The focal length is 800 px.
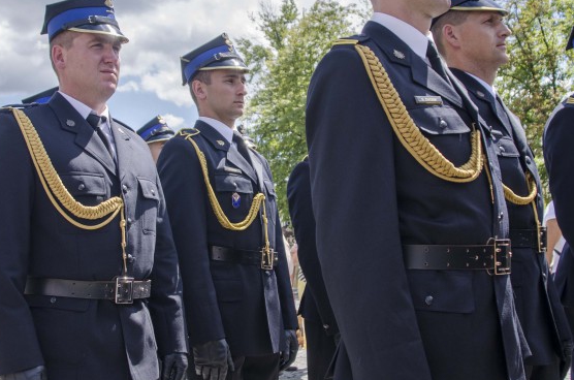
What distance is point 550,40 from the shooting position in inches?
1152

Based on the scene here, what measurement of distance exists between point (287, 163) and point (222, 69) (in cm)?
2729

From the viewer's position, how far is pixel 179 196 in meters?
4.48

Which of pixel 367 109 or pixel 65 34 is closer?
pixel 367 109

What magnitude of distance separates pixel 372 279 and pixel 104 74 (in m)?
1.75

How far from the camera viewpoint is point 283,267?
16.4 ft

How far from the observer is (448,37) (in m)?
4.22

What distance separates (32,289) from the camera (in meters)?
3.23

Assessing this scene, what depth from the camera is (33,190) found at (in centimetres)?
325

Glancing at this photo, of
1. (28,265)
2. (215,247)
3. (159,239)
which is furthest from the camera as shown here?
(215,247)

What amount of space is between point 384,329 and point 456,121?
779 mm

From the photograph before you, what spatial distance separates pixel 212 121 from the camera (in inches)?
194

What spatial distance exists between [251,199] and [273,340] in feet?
2.65

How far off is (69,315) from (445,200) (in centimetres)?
154

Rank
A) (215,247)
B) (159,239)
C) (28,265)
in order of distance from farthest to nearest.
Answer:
(215,247)
(159,239)
(28,265)

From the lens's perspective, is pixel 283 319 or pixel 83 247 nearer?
pixel 83 247

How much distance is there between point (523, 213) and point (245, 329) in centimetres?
163

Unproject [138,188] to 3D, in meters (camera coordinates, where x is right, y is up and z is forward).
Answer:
(-0.66, 0.01, 3.57)

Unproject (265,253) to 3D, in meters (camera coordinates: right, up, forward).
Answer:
(-0.13, -0.36, 4.68)

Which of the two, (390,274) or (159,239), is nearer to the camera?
(390,274)

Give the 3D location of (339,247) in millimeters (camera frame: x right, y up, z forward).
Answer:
(154, -170, 2444)

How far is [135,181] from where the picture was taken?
3.57 metres

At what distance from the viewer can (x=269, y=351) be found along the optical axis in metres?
4.53
